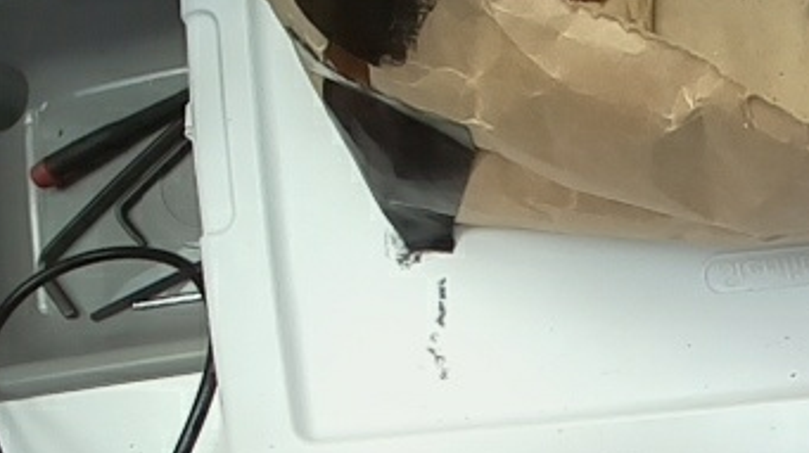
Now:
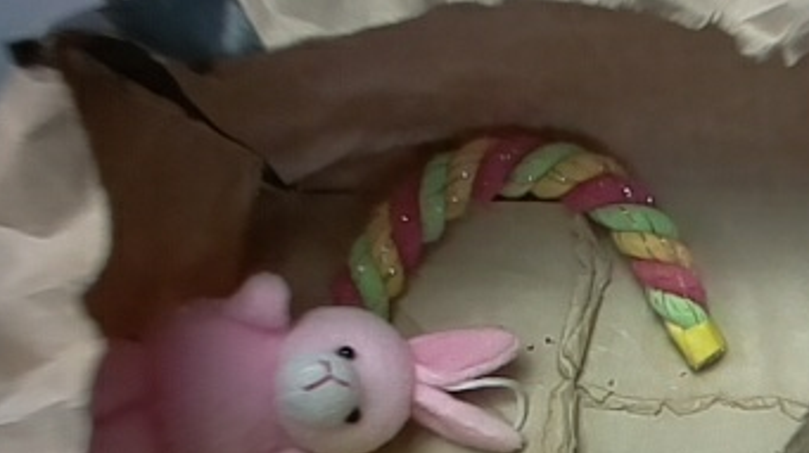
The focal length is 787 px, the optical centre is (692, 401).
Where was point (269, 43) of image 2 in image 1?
out of view
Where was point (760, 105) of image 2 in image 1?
out of view
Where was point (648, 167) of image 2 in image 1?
out of view
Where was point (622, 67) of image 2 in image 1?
out of view
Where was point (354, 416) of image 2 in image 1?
out of view
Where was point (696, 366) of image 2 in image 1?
out of view
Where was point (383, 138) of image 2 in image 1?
out of view
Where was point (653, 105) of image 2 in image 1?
out of view
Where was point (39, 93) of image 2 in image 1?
out of view
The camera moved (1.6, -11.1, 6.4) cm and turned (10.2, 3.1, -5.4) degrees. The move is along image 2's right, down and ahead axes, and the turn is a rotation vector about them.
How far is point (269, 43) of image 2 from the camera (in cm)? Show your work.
Match in image 1: out of view, so can't triangulate
Depth ≈ 12.5 cm
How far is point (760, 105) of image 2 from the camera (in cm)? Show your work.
Match in image 1: out of view, so can't triangulate
Depth ≈ 22.3 cm
